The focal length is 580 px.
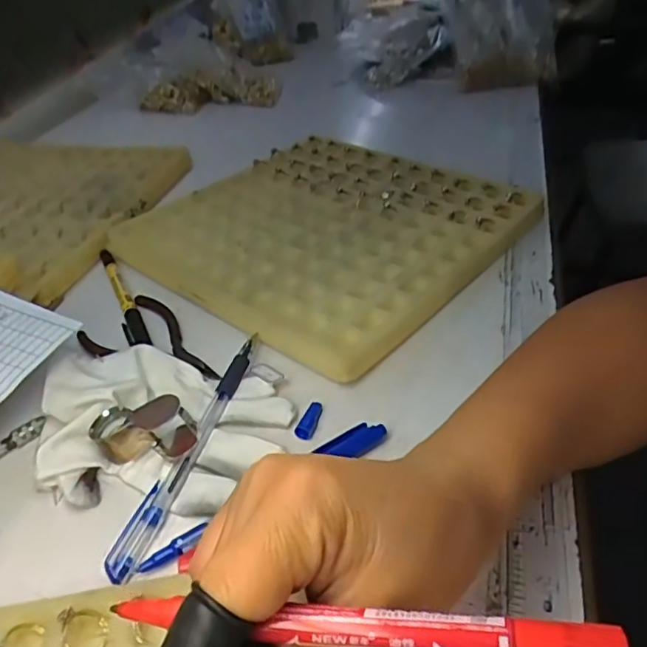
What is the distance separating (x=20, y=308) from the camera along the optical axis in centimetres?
34.2

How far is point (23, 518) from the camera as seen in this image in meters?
0.293

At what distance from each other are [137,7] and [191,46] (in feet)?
0.523

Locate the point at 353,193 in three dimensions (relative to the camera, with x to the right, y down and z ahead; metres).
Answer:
(0.026, -0.112, 0.497)

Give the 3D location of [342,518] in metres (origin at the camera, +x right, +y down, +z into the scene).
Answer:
(0.005, 0.052, 0.154)

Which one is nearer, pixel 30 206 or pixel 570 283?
pixel 30 206

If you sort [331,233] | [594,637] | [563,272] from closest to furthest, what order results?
[594,637] < [331,233] < [563,272]

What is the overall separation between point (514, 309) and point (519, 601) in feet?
0.657

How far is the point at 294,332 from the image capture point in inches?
14.23

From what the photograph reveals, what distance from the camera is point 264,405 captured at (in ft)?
1.080

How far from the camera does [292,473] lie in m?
0.161

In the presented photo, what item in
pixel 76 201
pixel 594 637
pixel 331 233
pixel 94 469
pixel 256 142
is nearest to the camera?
pixel 594 637

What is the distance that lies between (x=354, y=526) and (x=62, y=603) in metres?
0.155

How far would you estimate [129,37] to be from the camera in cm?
79.8

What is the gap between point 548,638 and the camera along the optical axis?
5.31 inches

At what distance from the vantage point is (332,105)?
84.3 centimetres

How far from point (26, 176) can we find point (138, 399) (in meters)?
0.384

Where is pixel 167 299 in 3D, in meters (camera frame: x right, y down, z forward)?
(-0.117, -0.018, 0.433)

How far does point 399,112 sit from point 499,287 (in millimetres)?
462

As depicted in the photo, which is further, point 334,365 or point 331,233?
point 331,233

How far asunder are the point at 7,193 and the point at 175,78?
0.308 m

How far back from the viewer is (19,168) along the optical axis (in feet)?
2.004

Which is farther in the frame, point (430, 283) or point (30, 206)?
point (30, 206)
